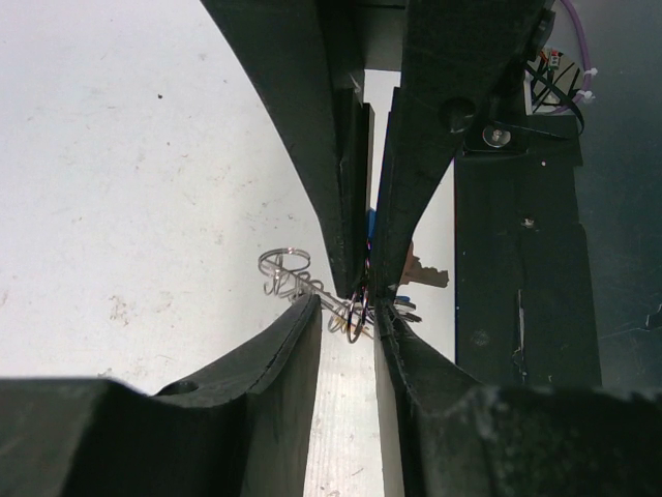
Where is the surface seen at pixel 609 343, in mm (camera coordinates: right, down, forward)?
(264, 89, 402)

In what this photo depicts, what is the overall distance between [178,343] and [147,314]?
0.161 ft

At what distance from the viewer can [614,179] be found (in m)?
0.46

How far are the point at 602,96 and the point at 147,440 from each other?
590mm

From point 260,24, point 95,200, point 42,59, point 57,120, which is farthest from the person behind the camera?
point 42,59

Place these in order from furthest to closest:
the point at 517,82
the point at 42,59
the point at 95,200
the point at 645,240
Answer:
the point at 42,59, the point at 95,200, the point at 517,82, the point at 645,240

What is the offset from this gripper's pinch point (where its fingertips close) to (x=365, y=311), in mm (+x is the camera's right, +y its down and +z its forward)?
(7, 3, 6)

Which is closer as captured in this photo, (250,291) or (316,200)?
(316,200)

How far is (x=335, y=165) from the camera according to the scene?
11.1cm

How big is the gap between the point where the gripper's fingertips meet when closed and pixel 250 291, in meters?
0.34

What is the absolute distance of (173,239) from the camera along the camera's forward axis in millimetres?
507

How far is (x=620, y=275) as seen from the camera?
422 millimetres

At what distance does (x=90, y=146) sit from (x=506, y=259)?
0.51m

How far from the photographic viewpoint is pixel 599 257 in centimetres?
43.0

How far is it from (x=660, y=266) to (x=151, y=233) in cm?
53.6

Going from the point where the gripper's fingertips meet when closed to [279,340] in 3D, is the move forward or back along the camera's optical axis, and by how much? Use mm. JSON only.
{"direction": "back", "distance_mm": 46}

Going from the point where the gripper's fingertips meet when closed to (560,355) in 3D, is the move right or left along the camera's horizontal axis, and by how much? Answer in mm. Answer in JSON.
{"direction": "right", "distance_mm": 210}

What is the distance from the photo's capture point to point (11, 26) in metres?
0.66

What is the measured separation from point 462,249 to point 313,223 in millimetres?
160

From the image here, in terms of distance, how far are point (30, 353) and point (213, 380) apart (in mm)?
507

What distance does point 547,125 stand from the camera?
0.48 metres

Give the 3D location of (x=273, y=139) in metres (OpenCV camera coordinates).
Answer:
(-0.066, -0.128, 0.534)

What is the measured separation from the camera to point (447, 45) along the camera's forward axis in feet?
0.26

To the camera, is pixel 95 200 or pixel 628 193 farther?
pixel 95 200

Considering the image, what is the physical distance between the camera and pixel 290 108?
101 mm

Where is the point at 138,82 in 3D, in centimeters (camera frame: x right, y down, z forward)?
(-24.7, -21.3, 59.3)

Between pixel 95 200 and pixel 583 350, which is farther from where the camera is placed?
pixel 95 200
